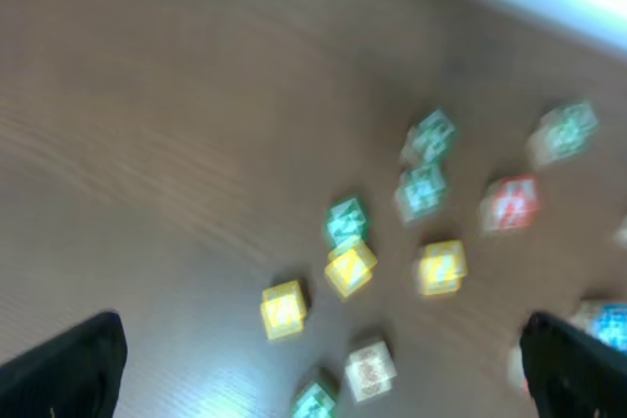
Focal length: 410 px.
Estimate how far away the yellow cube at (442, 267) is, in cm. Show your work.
Physical size ≈ 3.8 cm
Edge pixels: (418, 271), (465, 264)
Apparent size = √((465 - 418)² + (271 - 264)²) = 48 px
Depth = focal length · physical size / apparent size = 410 · 3.8 / 48 = 32.5 cm
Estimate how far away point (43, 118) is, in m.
0.39
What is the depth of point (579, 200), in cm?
36.7
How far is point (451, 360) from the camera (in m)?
0.35
